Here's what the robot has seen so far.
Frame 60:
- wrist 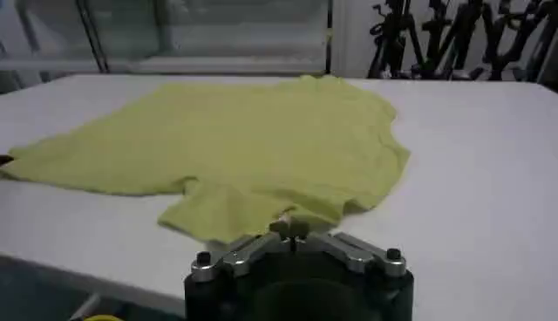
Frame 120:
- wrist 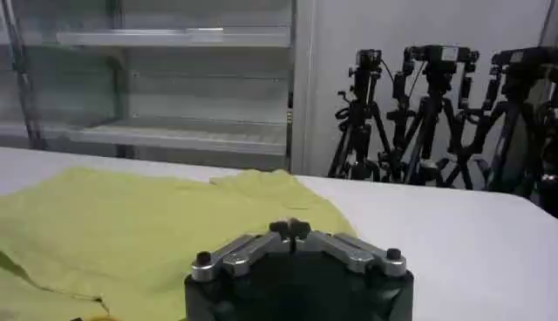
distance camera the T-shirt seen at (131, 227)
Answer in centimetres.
It's about 35.9 cm away.
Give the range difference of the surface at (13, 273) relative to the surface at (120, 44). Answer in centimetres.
Something like -74.4 cm.
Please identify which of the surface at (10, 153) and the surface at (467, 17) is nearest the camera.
Closer: the surface at (10, 153)
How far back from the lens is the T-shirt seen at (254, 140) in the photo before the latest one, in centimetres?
The T-shirt seen at (254, 140) in the photo before the latest one sits about 41.7 cm away.
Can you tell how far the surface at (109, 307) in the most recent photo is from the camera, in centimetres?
Its depth is about 23.8 cm.
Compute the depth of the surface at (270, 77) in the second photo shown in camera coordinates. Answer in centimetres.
130.0 cm or so.
